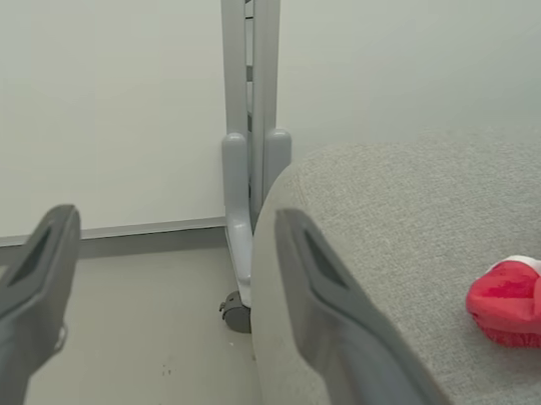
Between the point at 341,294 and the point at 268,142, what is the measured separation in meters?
0.700

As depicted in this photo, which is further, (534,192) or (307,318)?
(534,192)

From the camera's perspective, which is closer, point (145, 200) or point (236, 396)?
point (236, 396)

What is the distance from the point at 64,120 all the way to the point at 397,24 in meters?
0.501

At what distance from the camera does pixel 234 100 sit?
74.5 cm

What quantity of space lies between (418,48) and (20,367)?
0.770m

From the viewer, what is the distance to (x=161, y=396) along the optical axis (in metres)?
0.640

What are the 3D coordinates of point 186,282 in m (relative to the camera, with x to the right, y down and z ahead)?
(-0.140, 0.135, 0.821)

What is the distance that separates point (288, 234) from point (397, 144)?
0.398m

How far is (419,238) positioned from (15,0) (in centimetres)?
57.7

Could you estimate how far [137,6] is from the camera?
641 mm

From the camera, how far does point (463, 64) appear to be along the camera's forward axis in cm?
78.7

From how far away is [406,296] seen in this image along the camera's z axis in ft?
1.090

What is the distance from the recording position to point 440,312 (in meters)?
0.317

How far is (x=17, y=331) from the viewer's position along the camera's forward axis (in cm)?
7.3

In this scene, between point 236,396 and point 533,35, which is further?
point 533,35

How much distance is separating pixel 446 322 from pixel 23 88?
0.620 metres

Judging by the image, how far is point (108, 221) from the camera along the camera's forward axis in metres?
0.809

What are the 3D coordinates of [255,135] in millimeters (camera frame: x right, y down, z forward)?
(-24, -105, 781)

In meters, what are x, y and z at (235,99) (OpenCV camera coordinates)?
(-0.052, -0.155, 0.744)

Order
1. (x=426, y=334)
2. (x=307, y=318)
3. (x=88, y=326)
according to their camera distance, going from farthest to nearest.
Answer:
(x=88, y=326), (x=426, y=334), (x=307, y=318)

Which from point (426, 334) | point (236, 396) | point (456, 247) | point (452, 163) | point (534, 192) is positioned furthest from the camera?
point (236, 396)

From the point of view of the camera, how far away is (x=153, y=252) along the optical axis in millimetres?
881
